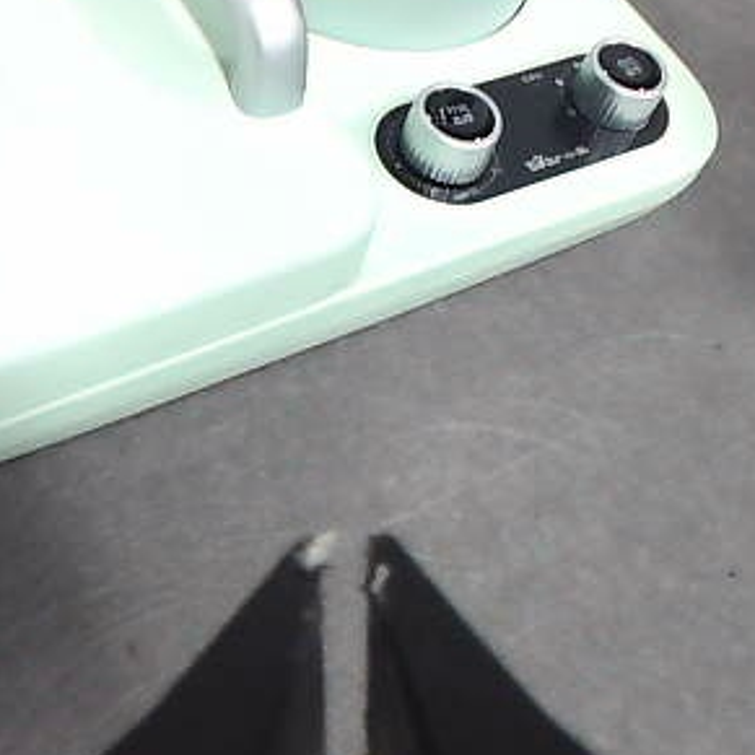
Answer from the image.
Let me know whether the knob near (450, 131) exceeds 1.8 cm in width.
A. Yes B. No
A
